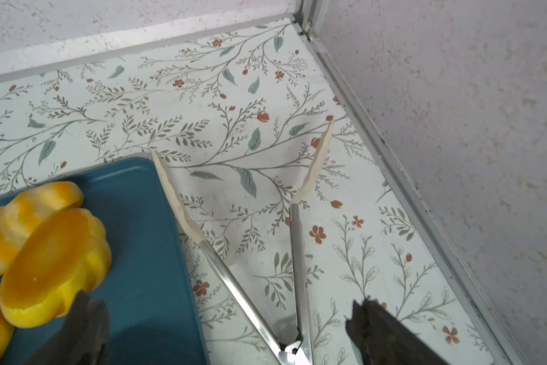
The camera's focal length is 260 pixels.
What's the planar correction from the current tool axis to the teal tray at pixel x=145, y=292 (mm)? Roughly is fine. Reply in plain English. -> The gripper should go 82 mm to the left and 114 mm down.
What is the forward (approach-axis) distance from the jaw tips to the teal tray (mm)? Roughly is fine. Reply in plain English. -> 103 mm from the fingertips.
